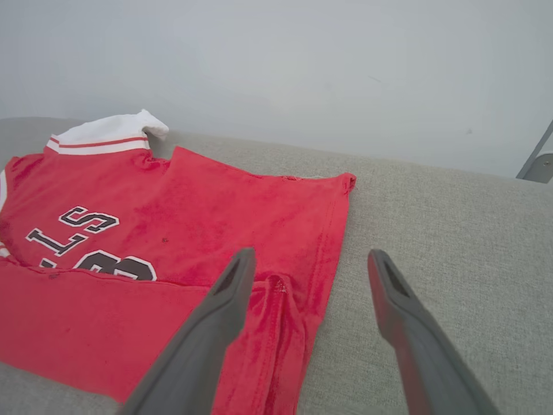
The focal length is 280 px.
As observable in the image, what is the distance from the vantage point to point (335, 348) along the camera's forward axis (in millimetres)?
188

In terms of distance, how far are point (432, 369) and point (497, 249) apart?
0.224 m

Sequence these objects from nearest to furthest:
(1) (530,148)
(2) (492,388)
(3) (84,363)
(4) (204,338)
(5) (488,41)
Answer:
(4) (204,338) → (2) (492,388) → (3) (84,363) → (5) (488,41) → (1) (530,148)

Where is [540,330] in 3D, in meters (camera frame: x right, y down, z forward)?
(0.185, 0.087, 0.177)

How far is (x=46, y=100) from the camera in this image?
2.275 ft

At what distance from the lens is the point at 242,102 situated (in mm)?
527

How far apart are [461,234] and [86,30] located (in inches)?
26.55

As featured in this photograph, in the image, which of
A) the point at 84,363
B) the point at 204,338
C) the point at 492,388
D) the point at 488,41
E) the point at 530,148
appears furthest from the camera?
the point at 530,148

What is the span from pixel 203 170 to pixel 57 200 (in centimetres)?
16.6

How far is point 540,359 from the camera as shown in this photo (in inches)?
6.52

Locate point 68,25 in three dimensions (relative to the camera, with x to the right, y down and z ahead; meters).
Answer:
(-0.376, -0.330, 0.532)

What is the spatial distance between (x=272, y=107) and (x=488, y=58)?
33.4cm

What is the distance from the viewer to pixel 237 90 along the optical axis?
0.510 m

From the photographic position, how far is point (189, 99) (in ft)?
1.844

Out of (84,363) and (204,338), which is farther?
(84,363)

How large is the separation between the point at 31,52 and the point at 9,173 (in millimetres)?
421

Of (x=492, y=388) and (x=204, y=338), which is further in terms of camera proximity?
(x=492, y=388)

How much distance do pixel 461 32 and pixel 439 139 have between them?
16.3 centimetres

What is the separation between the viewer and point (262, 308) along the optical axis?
0.647ft

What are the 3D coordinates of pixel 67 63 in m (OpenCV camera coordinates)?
(-0.419, -0.289, 0.597)

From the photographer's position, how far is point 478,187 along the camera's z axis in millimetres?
276

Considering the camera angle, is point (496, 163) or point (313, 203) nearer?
point (313, 203)

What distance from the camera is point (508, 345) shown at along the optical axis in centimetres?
17.4
